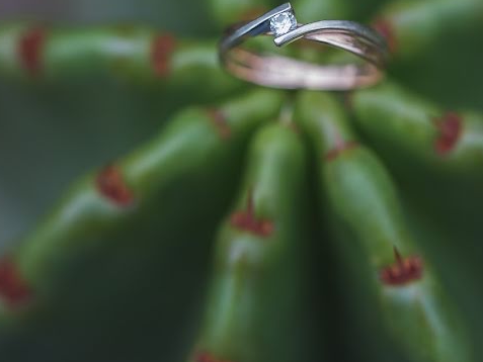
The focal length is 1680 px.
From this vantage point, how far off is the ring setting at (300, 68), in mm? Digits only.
205
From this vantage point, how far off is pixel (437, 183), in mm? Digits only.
190
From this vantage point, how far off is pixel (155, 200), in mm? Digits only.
188
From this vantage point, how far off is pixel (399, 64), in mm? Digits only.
200
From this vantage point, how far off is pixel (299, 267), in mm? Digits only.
186
